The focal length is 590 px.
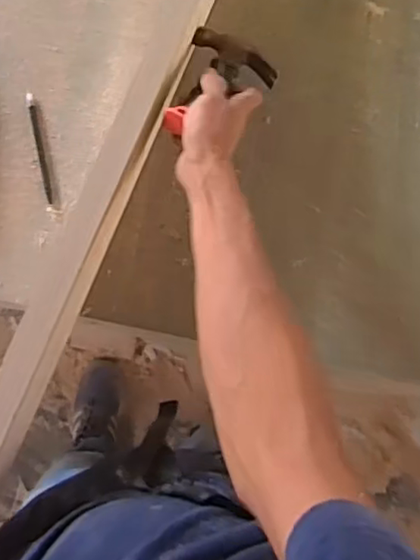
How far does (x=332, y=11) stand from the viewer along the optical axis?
709 millimetres

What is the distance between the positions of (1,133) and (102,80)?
137 mm

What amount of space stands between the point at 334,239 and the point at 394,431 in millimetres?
847

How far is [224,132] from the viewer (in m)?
0.543

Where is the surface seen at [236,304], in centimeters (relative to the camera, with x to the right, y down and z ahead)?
(2.0, 1.7, 48.8)

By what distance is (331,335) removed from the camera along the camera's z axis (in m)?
0.670

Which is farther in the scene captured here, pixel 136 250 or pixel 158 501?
pixel 136 250

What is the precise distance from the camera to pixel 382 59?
708mm

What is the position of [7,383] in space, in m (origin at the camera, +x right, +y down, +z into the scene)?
(-0.179, 0.090, 0.528)

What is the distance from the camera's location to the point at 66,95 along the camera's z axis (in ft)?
2.189

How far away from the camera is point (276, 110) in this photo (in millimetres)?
692

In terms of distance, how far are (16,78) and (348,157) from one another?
406mm

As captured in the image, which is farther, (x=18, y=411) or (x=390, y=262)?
(x=390, y=262)

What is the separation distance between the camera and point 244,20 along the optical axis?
2.292 feet

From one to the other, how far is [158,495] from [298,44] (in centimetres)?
51.7

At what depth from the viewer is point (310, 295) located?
2.220ft

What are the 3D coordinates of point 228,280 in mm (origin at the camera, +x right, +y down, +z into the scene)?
(14, -2, 499)

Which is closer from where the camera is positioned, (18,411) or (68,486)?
(18,411)

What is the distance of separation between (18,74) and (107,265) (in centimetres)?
25.7

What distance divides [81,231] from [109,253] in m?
0.111

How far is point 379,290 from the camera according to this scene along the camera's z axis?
0.673 metres
